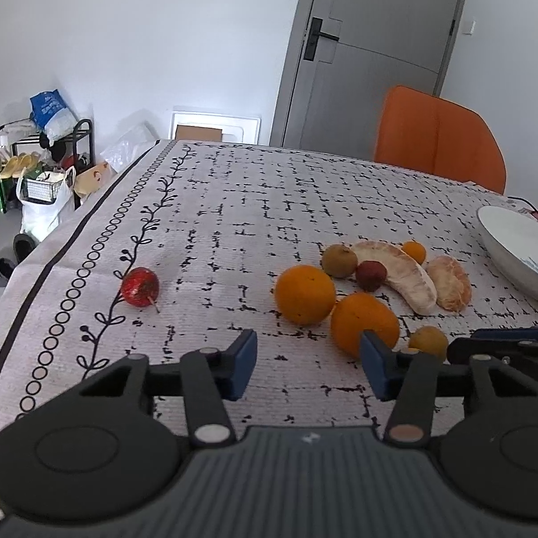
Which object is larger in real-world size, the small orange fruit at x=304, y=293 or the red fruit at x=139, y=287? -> the small orange fruit
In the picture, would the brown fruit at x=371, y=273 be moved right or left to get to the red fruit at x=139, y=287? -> left
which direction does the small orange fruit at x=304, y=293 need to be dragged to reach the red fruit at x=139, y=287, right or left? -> left
